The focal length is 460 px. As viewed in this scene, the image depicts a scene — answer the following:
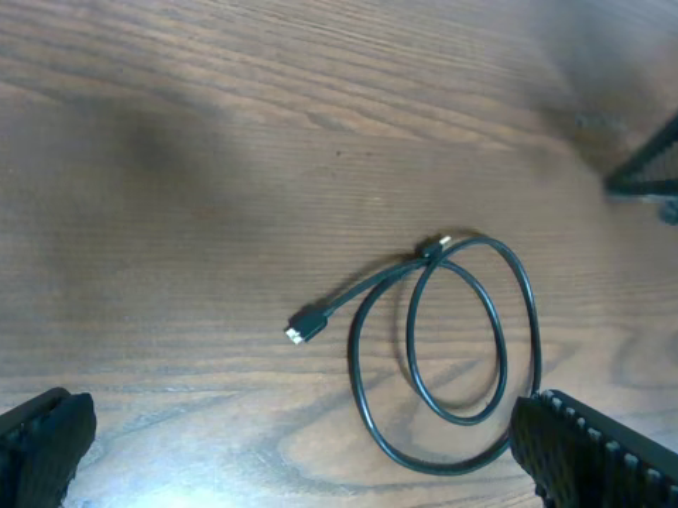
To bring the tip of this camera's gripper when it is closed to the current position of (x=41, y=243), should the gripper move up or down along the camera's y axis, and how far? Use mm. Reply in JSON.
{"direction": "up", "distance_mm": 40}

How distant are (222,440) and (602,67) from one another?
0.554 metres

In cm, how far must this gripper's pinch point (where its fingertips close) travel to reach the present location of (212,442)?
19.2

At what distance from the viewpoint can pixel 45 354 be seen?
230 millimetres

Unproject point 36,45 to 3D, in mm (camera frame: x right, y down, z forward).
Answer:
(-182, -125, 261)

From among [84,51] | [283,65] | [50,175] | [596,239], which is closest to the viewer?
[50,175]

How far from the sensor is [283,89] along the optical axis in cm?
33.4

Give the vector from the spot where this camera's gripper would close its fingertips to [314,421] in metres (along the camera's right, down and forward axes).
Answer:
(-0.008, 0.072, 0.195)

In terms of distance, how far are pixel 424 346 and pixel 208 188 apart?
0.189 m

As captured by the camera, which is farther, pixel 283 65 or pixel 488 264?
pixel 488 264

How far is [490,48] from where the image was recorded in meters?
0.453

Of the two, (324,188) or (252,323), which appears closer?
(252,323)

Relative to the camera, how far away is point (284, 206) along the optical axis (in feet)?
1.027

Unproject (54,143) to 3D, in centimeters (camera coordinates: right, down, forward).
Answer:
(-16.5, -6.4, 25.4)

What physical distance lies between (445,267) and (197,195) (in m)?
0.193

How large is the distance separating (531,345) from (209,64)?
1.088 ft

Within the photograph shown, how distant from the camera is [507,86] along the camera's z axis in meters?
0.451

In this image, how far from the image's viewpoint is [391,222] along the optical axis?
35.1 centimetres

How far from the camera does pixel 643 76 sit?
568mm

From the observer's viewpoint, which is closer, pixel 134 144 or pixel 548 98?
pixel 134 144

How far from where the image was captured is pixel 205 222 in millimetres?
285

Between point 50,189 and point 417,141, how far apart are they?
26.9 centimetres

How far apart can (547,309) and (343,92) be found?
251 mm

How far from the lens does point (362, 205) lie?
342 millimetres

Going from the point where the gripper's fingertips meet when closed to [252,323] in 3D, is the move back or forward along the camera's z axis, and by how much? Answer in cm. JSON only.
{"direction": "forward", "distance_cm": 19.0}

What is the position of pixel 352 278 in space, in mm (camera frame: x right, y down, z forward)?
(9, 17, 325)

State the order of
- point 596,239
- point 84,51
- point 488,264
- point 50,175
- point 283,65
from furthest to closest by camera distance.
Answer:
point 596,239 → point 488,264 → point 283,65 → point 84,51 → point 50,175
